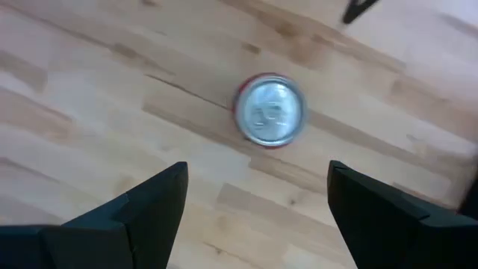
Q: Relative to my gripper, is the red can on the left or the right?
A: right
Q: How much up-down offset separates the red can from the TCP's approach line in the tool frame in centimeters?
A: up: 0.6 centimeters
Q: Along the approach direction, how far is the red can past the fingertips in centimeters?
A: 8.9 centimeters
